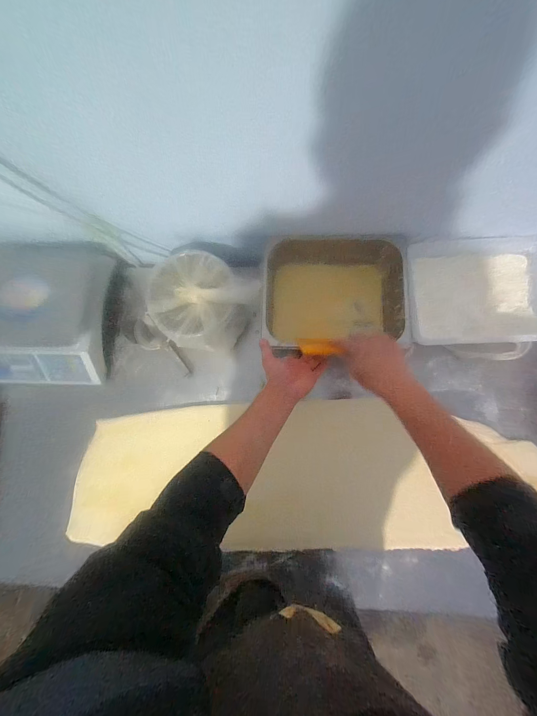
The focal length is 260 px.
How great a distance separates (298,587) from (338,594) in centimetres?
8.8

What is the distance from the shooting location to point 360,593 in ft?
1.856

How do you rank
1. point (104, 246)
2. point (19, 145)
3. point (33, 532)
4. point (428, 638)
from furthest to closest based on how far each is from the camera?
point (428, 638) → point (33, 532) → point (104, 246) → point (19, 145)

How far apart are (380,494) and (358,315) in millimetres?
440

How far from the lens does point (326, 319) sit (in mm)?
692

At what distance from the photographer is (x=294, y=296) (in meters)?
0.682

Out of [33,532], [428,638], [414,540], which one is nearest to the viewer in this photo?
[414,540]

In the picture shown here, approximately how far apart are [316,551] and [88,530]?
543 millimetres

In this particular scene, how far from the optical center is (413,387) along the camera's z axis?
0.406 metres

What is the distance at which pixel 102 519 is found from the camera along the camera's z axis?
2.074ft

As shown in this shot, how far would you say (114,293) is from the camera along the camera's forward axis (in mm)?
671

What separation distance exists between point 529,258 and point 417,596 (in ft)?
2.580

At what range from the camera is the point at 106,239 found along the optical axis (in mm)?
609

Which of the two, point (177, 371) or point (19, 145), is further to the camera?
point (177, 371)

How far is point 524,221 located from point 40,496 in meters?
1.699

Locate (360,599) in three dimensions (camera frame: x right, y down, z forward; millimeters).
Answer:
(199, 520, 562)

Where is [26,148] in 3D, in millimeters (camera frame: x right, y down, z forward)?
(-399, -346, 431)

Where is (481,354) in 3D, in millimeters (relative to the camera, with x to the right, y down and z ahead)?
(504, -9, 617)

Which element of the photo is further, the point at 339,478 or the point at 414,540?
the point at 339,478

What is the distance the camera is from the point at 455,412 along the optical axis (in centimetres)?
63.4

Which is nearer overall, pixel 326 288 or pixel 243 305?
pixel 243 305

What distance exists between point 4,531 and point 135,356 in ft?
1.877

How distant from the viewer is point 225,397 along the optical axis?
26.03 inches
